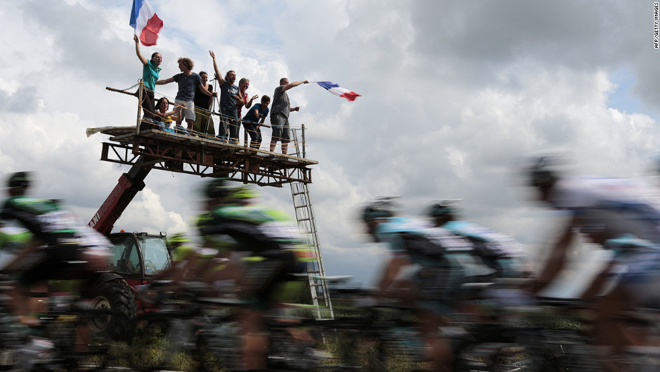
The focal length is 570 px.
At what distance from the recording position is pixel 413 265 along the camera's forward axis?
5.16 m

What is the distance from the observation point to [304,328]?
542 centimetres

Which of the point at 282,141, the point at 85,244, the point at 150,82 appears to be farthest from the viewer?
the point at 282,141

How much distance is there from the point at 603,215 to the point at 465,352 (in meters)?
1.62

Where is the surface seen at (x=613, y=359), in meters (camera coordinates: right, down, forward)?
(2.03, 1.24, 4.11)

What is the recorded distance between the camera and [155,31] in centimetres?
1569

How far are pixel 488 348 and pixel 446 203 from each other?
145 cm

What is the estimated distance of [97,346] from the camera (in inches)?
257

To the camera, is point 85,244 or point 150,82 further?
point 150,82

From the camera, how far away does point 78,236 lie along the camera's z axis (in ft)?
19.9

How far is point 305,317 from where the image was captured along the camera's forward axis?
5.67 metres

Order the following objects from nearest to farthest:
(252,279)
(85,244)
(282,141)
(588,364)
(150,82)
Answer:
1. (588,364)
2. (252,279)
3. (85,244)
4. (150,82)
5. (282,141)

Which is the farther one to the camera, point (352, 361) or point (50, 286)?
point (50, 286)

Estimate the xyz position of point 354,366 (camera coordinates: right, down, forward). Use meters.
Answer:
(0.23, 1.68, 5.33)

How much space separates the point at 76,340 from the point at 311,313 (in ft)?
8.91

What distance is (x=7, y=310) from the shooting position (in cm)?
617

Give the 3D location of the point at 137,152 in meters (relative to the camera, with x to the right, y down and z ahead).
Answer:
(-4.45, -0.77, 13.24)

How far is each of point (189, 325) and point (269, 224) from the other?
174cm

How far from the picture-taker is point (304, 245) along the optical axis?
17.4 ft

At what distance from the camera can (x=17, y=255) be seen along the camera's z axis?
6020 millimetres

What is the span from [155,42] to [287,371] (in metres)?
12.5

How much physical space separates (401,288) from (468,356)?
0.83 m
